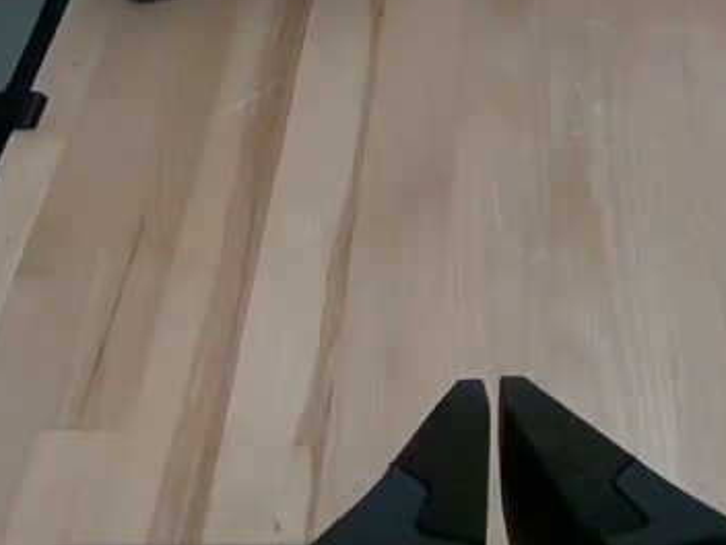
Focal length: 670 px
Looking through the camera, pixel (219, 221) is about 35.0 cm away.
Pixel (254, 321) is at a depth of 31.6 cm.
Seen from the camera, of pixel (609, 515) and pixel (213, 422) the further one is pixel (213, 422).
